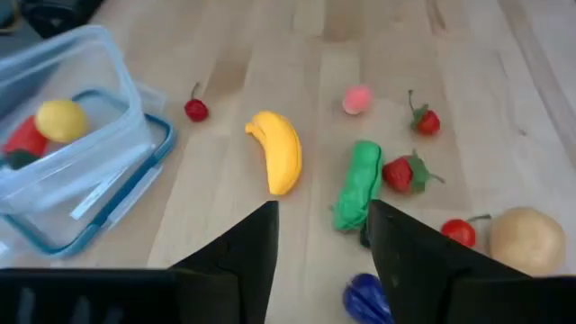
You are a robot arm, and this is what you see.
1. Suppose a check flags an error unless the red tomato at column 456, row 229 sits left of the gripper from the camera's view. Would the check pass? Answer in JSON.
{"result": "no"}
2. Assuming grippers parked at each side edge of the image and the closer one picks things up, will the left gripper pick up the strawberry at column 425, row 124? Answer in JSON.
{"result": "no"}
